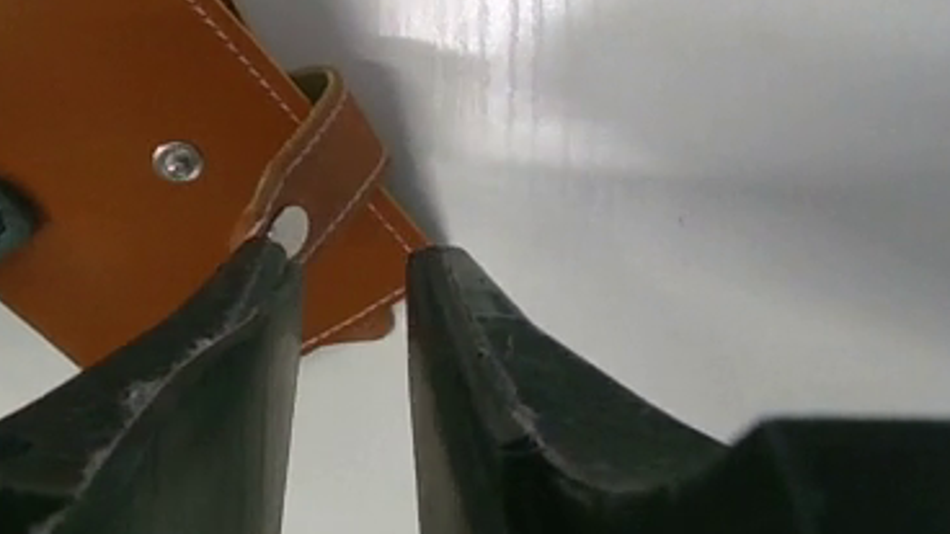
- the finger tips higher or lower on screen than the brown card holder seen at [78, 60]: lower
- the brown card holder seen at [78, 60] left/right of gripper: left
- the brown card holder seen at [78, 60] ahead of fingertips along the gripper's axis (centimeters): 4
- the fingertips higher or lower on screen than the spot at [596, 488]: higher
